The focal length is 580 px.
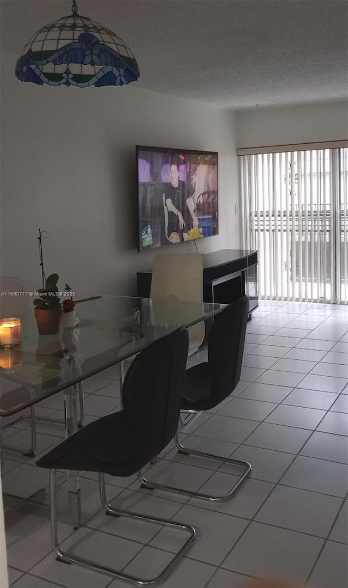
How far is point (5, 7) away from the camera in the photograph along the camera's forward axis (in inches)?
120

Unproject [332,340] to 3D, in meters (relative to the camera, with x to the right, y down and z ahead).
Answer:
(1.52, 0.44, 5.54)

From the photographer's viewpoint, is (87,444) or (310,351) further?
(310,351)

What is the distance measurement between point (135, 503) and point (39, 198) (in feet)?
7.65

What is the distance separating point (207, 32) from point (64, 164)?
4.77 ft

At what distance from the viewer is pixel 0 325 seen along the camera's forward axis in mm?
2695

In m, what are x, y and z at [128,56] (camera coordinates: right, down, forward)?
(-0.18, -0.96, 2.33)

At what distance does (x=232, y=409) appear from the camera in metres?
3.85

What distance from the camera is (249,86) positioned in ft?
18.2

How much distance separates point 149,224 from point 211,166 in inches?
64.1

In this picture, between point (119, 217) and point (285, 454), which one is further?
point (119, 217)

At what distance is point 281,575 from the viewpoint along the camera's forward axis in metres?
2.20

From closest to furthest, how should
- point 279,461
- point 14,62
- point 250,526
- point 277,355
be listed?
point 250,526 → point 279,461 → point 14,62 → point 277,355

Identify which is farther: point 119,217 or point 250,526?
point 119,217

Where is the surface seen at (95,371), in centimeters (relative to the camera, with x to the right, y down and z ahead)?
(-31, 30, 227)

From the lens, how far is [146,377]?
7.05 ft

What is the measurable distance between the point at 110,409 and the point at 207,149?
3846 mm

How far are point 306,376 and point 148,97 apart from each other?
9.77 ft

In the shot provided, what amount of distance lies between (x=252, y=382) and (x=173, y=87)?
289 cm

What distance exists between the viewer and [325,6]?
10.5ft

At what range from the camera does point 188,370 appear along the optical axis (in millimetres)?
3328

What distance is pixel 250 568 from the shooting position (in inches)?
88.3

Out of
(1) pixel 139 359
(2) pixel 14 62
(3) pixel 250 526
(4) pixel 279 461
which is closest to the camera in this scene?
(1) pixel 139 359
